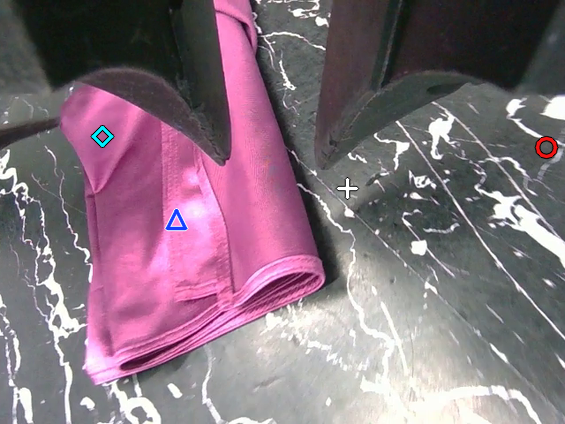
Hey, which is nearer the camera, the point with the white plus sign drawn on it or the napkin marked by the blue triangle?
The nearer one is the point with the white plus sign drawn on it.
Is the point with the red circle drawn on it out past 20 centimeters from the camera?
no
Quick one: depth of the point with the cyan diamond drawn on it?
Its depth is about 28.4 centimeters.
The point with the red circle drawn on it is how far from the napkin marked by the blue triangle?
~18.5 centimeters
